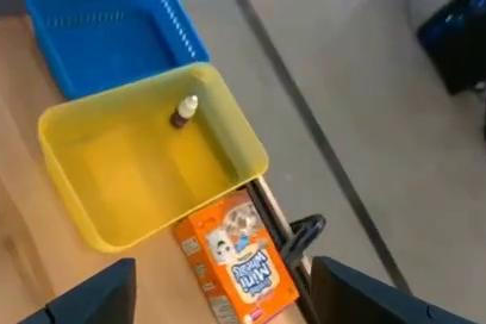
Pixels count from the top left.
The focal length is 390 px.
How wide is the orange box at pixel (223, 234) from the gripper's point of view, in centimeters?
7.9
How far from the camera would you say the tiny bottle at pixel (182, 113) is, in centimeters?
39.8
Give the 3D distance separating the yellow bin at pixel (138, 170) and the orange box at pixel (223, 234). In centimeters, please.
10.8
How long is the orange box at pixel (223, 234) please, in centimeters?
11.8
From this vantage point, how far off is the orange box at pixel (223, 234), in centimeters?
36.1
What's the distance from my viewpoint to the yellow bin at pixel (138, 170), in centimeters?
39.1
